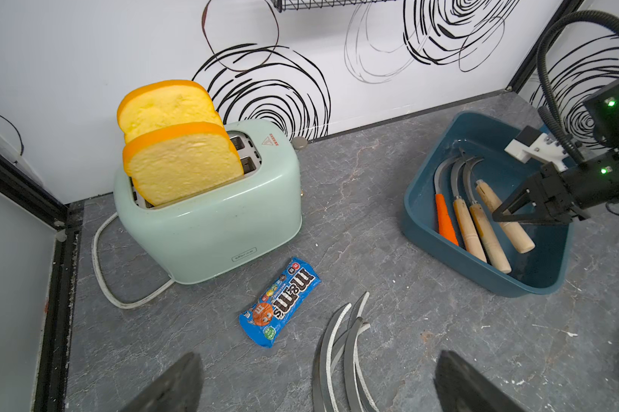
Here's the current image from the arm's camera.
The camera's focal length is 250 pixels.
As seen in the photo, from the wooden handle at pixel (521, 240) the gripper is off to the left.
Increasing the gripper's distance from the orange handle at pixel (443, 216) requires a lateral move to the left.
